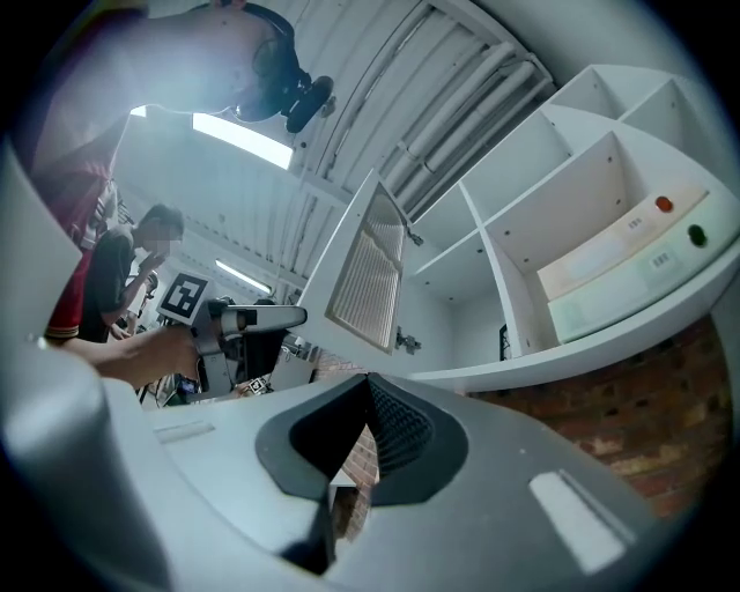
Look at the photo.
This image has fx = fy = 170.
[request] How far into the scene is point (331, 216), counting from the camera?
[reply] ~6.1 ft
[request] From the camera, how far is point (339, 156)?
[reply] ~4.4 ft
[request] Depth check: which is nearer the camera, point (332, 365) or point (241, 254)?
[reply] Point (332, 365)
